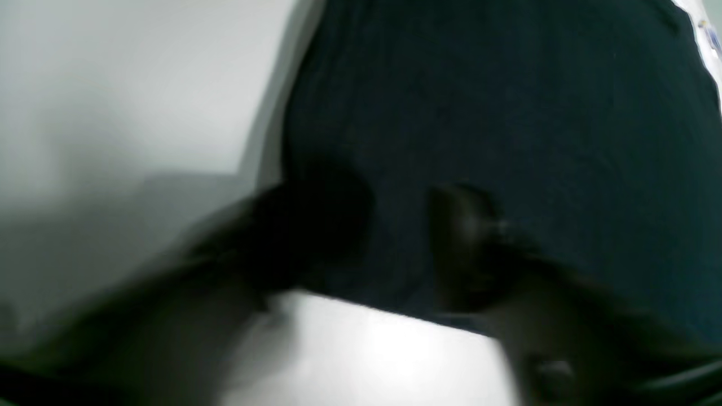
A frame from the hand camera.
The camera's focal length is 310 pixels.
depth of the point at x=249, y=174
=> Maybe 4.4 in.
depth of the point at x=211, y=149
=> Maybe 4.2 in.
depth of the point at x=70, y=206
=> Maybe 3.5 in.
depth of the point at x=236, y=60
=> Maybe 4.6 in.
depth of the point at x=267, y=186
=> Maybe 4.4 in.
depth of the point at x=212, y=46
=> Maybe 4.5 in.
